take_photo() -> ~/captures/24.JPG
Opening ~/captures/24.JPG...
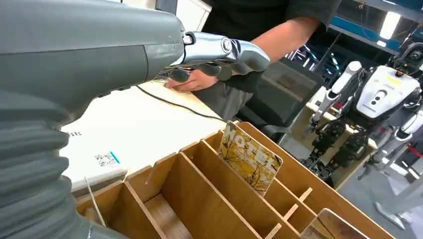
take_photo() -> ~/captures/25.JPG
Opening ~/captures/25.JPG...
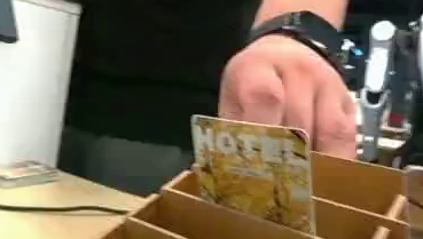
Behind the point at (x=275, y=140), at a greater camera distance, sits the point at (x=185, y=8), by 50 cm.
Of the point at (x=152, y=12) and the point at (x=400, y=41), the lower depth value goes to the point at (x=152, y=12).
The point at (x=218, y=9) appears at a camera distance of 69 cm.
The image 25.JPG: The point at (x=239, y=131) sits 20 cm from the camera.
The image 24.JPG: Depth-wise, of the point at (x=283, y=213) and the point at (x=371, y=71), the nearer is the point at (x=283, y=213).
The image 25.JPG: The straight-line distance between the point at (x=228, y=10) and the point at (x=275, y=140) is 53 cm.
